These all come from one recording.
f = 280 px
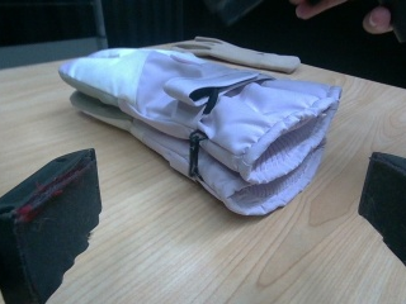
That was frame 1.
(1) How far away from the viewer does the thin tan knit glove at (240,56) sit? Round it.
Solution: 49 cm
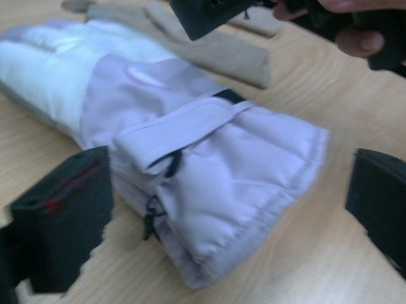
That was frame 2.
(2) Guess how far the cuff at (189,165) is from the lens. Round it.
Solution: 14 cm
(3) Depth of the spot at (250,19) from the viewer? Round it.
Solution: 40 cm
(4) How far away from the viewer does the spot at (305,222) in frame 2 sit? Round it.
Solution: 20 cm
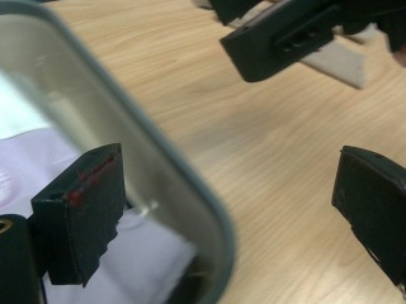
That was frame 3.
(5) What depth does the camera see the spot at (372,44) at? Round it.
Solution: 46 cm
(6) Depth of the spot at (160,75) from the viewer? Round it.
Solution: 33 cm
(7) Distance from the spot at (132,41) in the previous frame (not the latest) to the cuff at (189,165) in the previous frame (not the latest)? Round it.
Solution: 13 cm
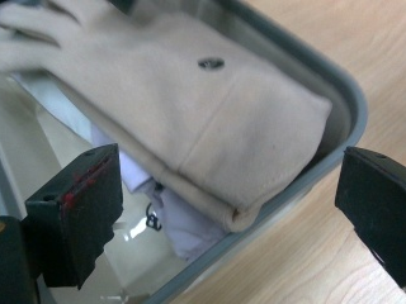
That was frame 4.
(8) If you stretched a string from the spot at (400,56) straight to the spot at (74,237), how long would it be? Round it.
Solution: 31 cm
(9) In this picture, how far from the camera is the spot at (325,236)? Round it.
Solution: 20 cm
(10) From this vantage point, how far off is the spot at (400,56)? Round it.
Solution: 26 cm
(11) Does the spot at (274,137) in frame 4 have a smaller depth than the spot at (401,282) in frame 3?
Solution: No
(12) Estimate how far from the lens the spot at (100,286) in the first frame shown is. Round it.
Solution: 14 cm
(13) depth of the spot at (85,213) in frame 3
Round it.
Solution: 7 cm
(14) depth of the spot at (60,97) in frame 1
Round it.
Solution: 34 cm
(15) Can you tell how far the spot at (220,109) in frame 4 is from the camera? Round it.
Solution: 14 cm
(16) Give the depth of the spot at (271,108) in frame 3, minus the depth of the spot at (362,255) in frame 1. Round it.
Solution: 17 cm
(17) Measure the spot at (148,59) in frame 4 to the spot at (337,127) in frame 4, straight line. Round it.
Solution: 11 cm
